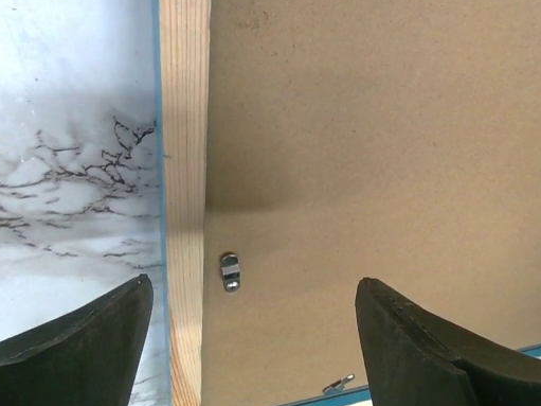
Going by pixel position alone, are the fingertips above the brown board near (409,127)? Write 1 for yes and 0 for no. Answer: 0
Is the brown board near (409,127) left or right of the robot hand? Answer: right
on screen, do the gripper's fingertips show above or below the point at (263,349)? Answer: above
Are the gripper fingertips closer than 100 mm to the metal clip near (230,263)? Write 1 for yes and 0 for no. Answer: 1
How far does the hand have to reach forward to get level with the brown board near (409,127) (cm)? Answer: 7.2 cm
